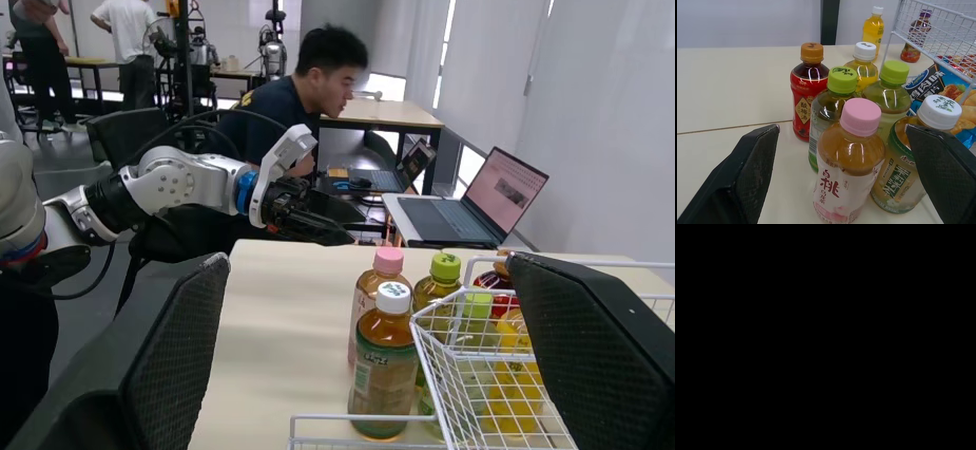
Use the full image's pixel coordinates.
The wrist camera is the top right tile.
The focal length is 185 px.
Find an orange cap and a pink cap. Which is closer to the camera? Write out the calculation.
Orange cap: pixel (812, 52), depth ≈ 23.1 cm
Pink cap: pixel (860, 117), depth ≈ 13.4 cm
Depths: 13.4 < 23.1
Closer: pink cap
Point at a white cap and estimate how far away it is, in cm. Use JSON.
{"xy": [940, 112], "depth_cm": 14.4}
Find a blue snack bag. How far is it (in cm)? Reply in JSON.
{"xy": [924, 83], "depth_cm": 32.4}
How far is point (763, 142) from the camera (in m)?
0.080
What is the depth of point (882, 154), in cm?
15.8
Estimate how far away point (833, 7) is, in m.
0.728
